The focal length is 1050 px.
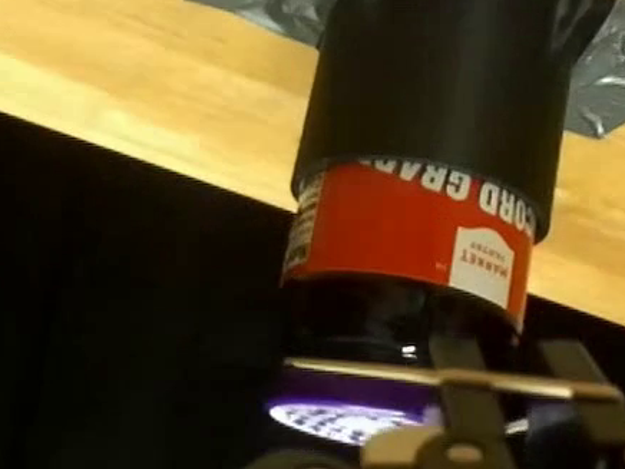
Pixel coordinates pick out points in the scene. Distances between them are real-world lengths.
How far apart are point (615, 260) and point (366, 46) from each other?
0.993 ft

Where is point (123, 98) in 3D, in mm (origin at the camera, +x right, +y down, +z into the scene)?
(-83, -60, 466)

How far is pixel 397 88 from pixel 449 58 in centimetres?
1.7

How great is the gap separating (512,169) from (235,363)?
0.529 meters

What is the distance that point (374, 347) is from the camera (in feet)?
0.924

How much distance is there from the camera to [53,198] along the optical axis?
791 mm

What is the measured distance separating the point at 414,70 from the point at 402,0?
2.2 centimetres

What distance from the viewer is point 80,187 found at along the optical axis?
2.609 ft

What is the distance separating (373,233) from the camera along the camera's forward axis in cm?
28.6

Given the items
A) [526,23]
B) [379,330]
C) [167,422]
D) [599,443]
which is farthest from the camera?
[167,422]

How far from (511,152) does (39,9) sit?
197 mm

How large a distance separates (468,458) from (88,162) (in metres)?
0.704

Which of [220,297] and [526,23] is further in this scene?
[220,297]

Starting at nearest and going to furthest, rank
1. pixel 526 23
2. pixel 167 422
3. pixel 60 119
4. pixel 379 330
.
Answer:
pixel 379 330
pixel 526 23
pixel 60 119
pixel 167 422

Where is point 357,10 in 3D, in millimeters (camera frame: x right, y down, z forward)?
(13, -67, 315)

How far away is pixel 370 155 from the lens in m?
0.295

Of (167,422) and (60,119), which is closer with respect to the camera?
(60,119)

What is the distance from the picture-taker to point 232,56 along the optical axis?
1.341ft

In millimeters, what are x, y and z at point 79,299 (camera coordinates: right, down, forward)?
(-172, 48, 777)

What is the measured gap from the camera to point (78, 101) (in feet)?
1.571

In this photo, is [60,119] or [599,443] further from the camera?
[60,119]

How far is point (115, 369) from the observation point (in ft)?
2.531

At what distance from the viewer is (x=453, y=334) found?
0.286 m
